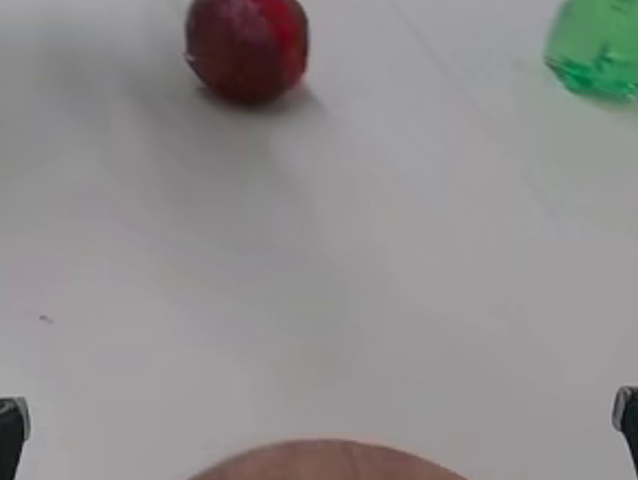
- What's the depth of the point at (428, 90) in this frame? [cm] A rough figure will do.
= 46
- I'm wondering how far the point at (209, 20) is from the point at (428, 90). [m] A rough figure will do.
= 0.12
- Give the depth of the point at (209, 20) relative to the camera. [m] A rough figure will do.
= 0.40
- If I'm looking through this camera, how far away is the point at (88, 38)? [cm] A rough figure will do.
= 44
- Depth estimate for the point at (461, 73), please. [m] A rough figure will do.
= 0.48
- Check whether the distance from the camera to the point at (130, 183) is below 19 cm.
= no
